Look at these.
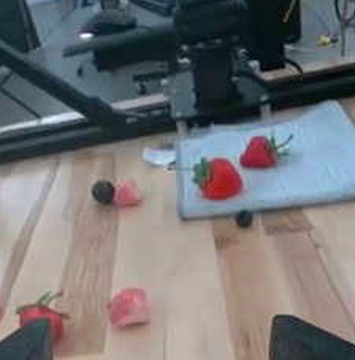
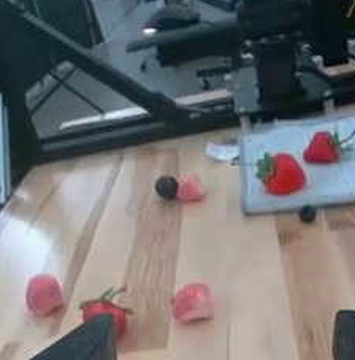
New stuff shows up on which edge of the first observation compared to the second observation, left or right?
Right.
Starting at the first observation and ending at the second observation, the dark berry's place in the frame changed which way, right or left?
Right.
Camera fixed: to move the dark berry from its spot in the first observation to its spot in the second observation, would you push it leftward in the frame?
No.
